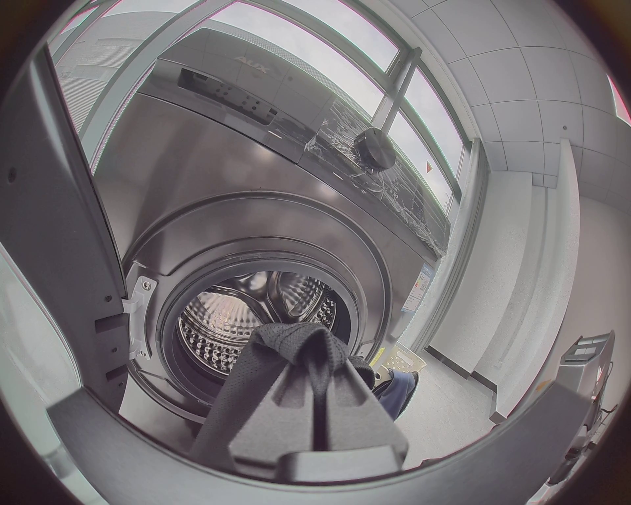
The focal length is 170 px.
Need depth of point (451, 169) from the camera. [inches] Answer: 57.9
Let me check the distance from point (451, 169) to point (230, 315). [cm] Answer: 232.8
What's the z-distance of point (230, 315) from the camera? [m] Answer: 0.475
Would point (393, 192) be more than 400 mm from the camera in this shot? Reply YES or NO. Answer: NO
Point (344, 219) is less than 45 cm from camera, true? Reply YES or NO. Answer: YES
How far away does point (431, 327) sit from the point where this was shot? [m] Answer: 1.641
